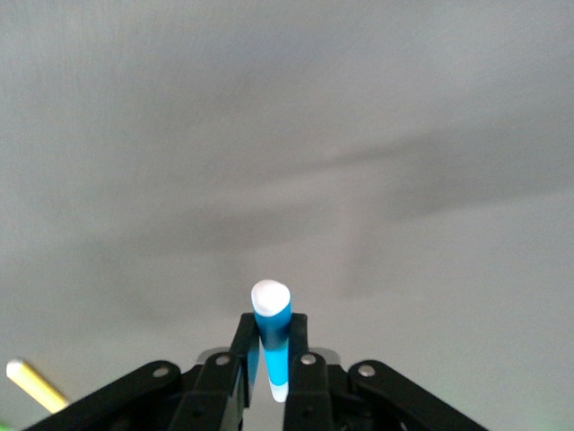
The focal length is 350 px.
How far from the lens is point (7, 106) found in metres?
0.21

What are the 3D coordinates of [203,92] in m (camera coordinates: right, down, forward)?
(-0.050, -0.071, 0.198)

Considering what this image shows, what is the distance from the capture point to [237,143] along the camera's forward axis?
217 mm

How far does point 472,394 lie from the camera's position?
39.6 centimetres

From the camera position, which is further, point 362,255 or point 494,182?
point 362,255

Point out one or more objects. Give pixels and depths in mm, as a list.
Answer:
- blue marker (271, 321): 143 mm

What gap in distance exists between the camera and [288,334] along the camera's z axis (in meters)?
0.15

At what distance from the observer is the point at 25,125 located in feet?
0.71

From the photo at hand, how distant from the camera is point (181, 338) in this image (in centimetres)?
35.2

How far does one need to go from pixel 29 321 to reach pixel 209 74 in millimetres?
323

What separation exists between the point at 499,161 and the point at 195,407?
0.717ft

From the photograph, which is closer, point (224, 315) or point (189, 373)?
point (189, 373)

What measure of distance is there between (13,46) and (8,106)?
1.54 inches

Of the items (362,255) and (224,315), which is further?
(224,315)

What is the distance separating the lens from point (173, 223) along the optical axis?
259 mm

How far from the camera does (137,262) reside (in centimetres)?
28.7

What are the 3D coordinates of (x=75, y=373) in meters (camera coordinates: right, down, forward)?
(-0.253, 0.186, 0.407)

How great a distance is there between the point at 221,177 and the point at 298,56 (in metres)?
0.09
